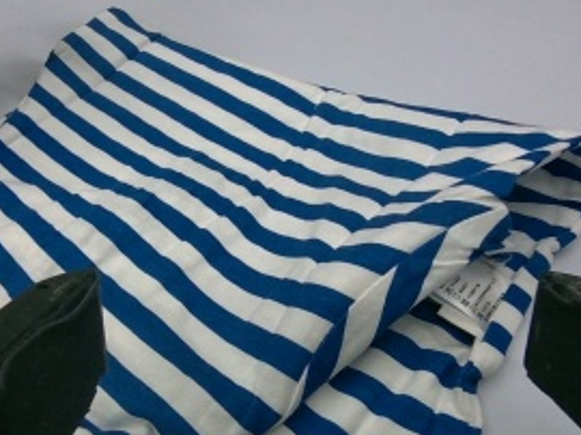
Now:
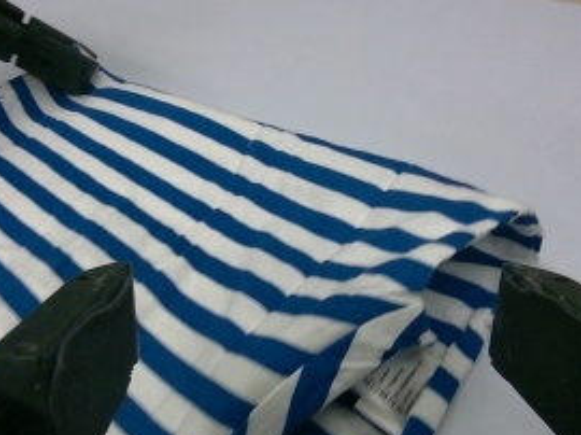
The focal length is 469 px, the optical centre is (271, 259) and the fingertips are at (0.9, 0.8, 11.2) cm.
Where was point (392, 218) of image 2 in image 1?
[461, 154]
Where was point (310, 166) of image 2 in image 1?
[376, 121]
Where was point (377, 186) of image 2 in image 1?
[442, 132]
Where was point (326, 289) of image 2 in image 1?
[406, 208]
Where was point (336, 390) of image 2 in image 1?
[427, 288]
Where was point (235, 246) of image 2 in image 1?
[308, 189]
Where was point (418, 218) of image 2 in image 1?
[486, 150]
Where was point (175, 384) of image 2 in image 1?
[268, 294]
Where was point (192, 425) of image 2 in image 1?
[293, 320]
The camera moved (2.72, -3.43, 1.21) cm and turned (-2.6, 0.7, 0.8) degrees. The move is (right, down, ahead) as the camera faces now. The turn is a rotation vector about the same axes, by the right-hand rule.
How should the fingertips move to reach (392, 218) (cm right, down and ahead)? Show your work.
Match in image 1: (461, 154)
Lens distortion: small
Corrected for the turn = (461, 154) rotated by (2.6, -0.7, -0.8) degrees = (455, 129)
Parallax in y = 129 - 218 = -89 px
Pixels from centre = 129 - 259 = -130 px
Depth = (focal length * move down - pixels from centre * move ahead) / parallax = (469 * (-3.43) - (-130) * 1.21) / (-89) = (-1608.67 - (-157.3)) / (-89) = -1451.37 / (-89) = 16.3 cm
Right of the camera = (x - centre x) * depth / focal length = (392 - 271) * 16.3 / 469 = 4.2 cm
Down from the camera = (y - centre y) * depth / focal length = (218 - 259) * 16.3 / 469 = -1.4 cm
Offset = (right, down, depth) - fingertips = (4.2, -1.4, 16.3) - (0.9, 0.8, 11.2) = (3.3, -2.2, 5.1) cm
Between the fingers? no
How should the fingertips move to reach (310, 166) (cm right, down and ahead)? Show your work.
Match in image 1: (376, 121)
Lens distortion: small
Corrected for the turn = (376, 121) rotated by (2.6, -0.7, -0.8) degrees = (369, 97)
Parallax in y = 97 - 166 = -69 px
Pixels from centre = 97 - 259 = -162 px
Depth = (focal length * move down - pixels from centre * move ahead) / parallax = (469 * (-3.43) - (-162) * 1.21) / (-69) = (-1608.67 - (-196.02)) / (-69) = -1412.65 / (-69) = 20.5 cm
Right of the camera = (x - centre x) * depth / focal length = (310 - 271) * 20.5 / 469 = 1.7 cm
Down from the camera = (y - centre y) * depth / focal length = (166 - 259) * 20.5 / 469 = -4.1 cm
Offset = (right, down, depth) - fingertips = (1.7, -4.1, 20.5) - (0.9, 0.8, 11.2) = (0.8, -4.9, 9.3) cm
Between the fingers? no
